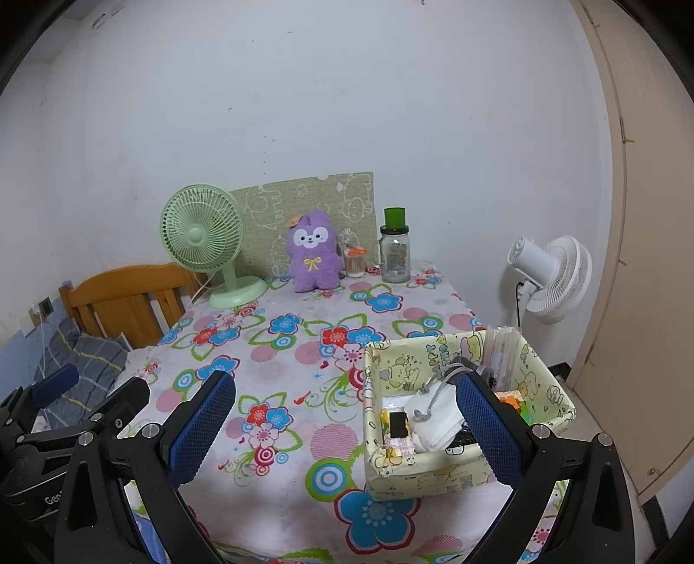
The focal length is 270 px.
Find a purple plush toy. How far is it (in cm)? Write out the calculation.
Location: (312, 239)
Opposite edges: (287, 253), (336, 248)
Span in the image = √((336 - 287)² + (253 - 248)²) = 49 px
Real span ≈ 12.9 cm
Distance from the camera = focal length · real span / span in the image = 270 · 12.9 / 49 = 71.1 cm
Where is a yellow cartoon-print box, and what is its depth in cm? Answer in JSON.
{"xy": [396, 367], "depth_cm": 30.5}
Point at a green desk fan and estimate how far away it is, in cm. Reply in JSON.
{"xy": [201, 218], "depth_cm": 50.2}
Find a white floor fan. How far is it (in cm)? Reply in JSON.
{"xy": [558, 271], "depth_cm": 59.2}
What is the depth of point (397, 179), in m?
0.693
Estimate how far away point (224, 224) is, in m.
0.526
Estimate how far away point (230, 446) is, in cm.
28.2
